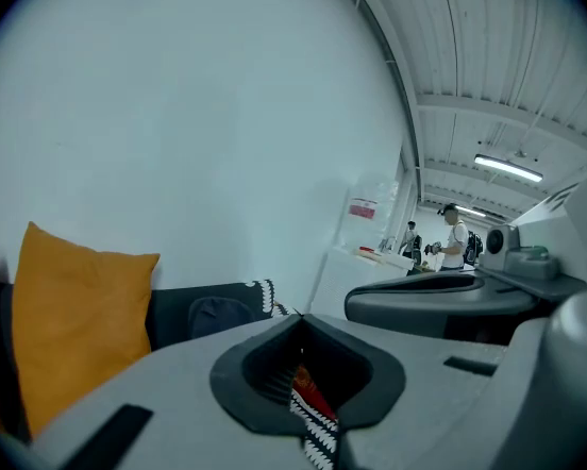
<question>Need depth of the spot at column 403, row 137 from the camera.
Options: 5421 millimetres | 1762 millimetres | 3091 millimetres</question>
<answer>1762 millimetres</answer>
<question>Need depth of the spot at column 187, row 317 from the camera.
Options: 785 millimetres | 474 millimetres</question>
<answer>474 millimetres</answer>
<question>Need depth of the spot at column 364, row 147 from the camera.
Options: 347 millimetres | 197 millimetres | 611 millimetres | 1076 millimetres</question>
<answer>1076 millimetres</answer>
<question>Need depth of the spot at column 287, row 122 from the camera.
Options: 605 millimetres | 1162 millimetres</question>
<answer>605 millimetres</answer>
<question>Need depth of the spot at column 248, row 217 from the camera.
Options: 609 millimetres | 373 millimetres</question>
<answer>609 millimetres</answer>
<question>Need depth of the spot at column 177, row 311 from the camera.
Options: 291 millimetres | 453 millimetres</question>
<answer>453 millimetres</answer>
